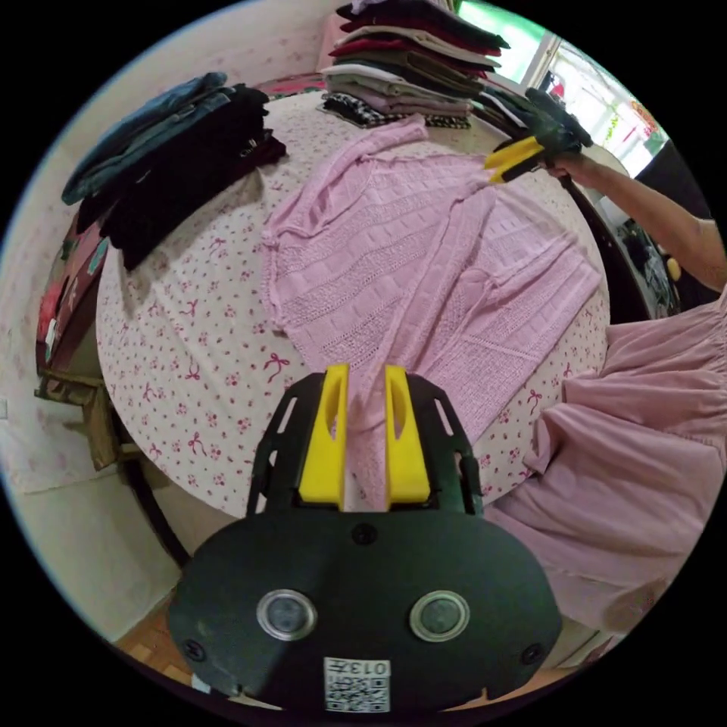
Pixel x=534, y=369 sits 24.8 centimetres from the camera.
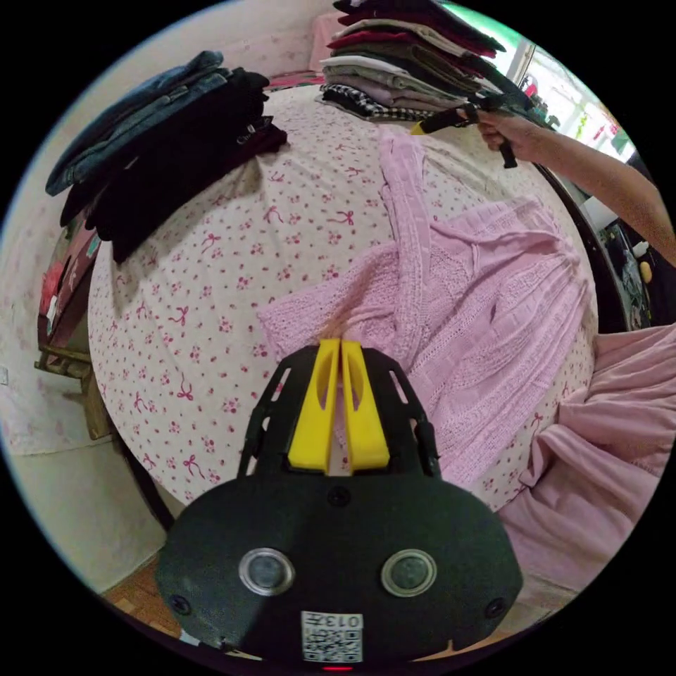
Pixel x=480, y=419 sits 17.8 centimetres from the camera.
